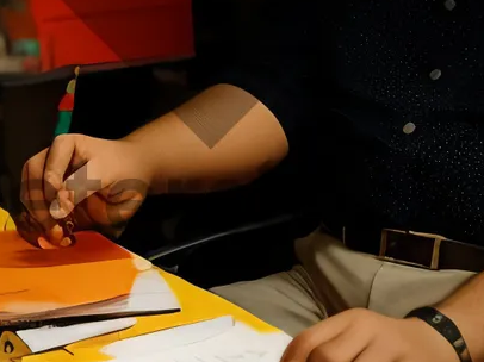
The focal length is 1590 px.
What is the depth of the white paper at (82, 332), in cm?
167.6
